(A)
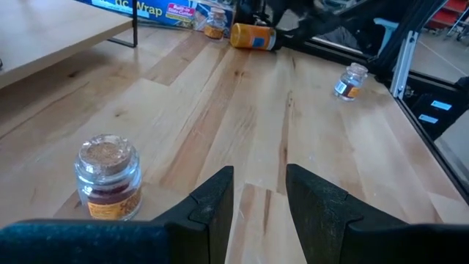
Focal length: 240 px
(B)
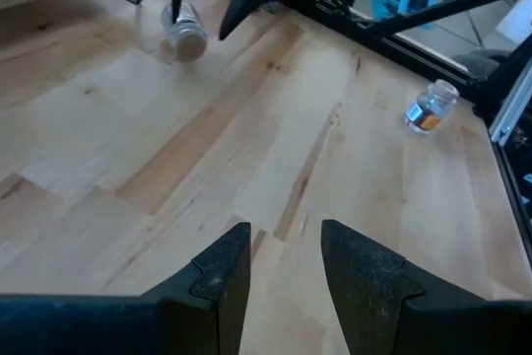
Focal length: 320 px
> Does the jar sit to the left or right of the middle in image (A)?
left
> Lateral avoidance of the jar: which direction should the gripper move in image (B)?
left
